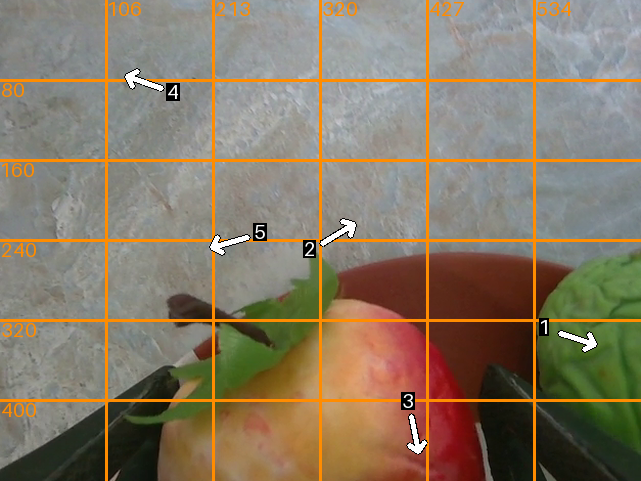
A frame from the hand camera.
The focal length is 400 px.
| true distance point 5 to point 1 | 9.6 cm |
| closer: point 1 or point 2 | point 1 |
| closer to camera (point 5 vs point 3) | point 3 |
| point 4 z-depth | 12.3 cm |
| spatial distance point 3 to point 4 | 12.8 cm |
